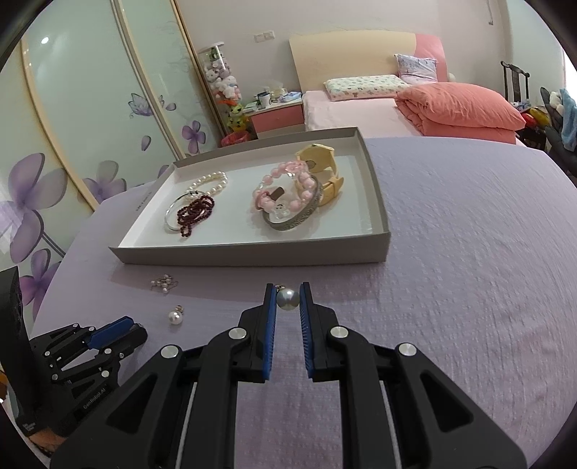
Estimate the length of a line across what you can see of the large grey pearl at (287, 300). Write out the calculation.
True size ≈ 1.3 cm
Endpoints: (285, 310), (290, 288)
Apparent size = √((290 - 285)² + (310 - 288)²) = 23 px
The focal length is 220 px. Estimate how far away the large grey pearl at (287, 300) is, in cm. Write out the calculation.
Depth = focal length × true size / apparent size = 220 × 1.3 / 23 = 12.4 cm
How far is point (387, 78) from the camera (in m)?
1.366
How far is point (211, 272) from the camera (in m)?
0.202
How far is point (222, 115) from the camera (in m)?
1.848
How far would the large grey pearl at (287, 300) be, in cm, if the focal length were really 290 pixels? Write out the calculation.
Depth = focal length × true size / apparent size = 290 × 1.3 / 23 = 16.4 cm
